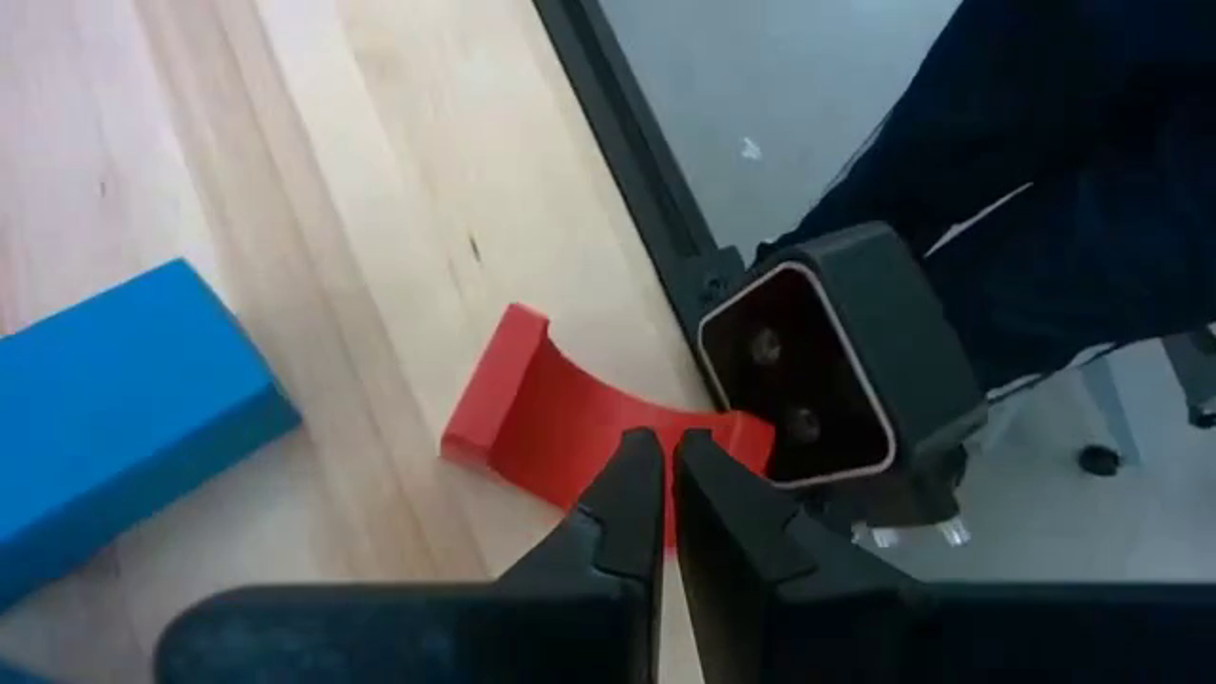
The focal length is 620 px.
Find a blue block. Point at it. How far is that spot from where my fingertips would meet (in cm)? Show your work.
Where the fingertips would meet: at (670, 455), depth: about 11.0 cm
Blue block: at (141, 396), depth: about 9.8 cm
Forward = object depth - fingertip depth = 9.8 - 11.0 = -1.2 cm
Right of the fingertips: about -8.6 cm
Down from the fingertips: about -1.1 cm
Straight-line distance = sqrt(forward^2 + right^2 + down^2) = sqrt((-1.2)^2 + (-8.6)^2 + (-1.1)^2) = 8.8 cm
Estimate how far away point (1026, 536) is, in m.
1.174
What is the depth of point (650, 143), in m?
0.172
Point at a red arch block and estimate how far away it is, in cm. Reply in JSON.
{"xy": [538, 424], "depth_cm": 13.8}
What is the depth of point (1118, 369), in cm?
137.2
